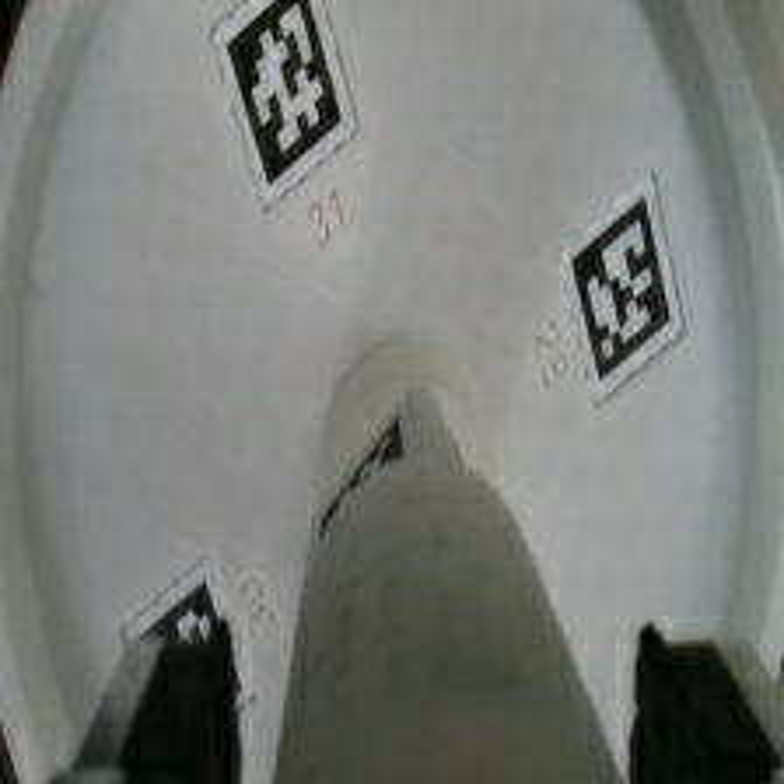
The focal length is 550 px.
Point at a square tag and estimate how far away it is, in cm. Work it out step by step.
Pixel: (617, 278)
Edge pixels: (567, 302), (673, 279)
Size in pixels = √((673 - 567)² + (302 - 279)²) = 108 px
True size ≈ 2.7 cm
Depth = focal length × true size / size in pixels = 550 × 2.7 / 108 = 13.8 cm
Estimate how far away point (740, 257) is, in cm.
13.8
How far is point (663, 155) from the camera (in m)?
0.136
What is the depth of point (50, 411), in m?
0.134
